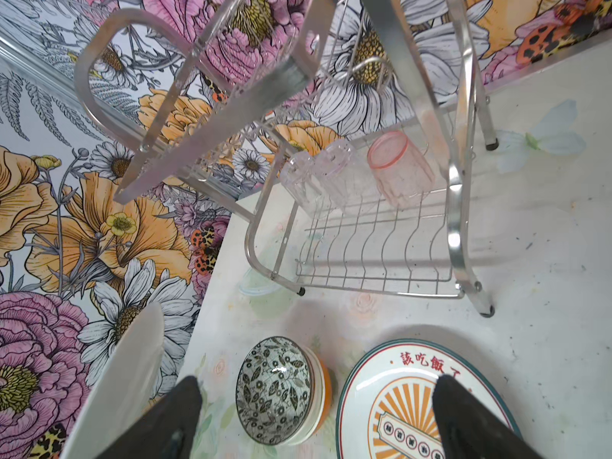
If this photo were rotated 180 degrees, would the translucent pink cup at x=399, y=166 end up left of centre?
yes

If the image were rotated by two quarter turns, would the translucent pink cup sit on the left or right?
left

